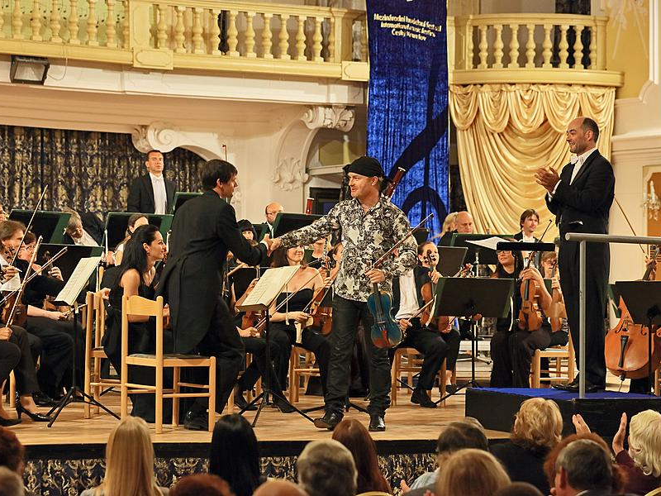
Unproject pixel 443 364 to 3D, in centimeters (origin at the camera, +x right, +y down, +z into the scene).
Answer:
(76, 78, 1141)

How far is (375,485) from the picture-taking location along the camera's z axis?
18.3ft

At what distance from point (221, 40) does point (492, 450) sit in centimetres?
1199

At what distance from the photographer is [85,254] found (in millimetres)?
10480

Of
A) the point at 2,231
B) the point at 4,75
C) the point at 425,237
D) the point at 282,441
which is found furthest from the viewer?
the point at 4,75

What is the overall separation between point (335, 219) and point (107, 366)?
3.34m

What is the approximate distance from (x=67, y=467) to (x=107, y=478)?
8.38 feet

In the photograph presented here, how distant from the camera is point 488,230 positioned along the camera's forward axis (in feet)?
58.9

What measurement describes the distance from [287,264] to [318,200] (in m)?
7.69

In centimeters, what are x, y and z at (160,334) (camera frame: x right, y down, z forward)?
(-84, 43, 843)

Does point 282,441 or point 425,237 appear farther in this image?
point 425,237

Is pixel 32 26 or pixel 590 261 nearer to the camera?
pixel 590 261

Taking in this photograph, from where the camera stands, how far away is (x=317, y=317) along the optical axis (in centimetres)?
1110

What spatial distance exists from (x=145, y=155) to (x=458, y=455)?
14.1 m

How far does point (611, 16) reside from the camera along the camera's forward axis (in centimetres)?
1835

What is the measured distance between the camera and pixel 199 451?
25.9 ft

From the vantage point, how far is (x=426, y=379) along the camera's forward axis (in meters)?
11.3

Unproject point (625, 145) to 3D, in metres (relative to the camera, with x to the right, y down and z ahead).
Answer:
(3.13, -1.09, 18.03)

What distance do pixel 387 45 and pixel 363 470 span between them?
12184mm

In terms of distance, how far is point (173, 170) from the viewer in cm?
1862

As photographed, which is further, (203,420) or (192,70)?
(192,70)

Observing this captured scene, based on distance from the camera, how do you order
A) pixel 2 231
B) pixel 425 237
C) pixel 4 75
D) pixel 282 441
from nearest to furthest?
1. pixel 282 441
2. pixel 2 231
3. pixel 425 237
4. pixel 4 75

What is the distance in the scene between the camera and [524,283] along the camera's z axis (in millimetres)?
11022
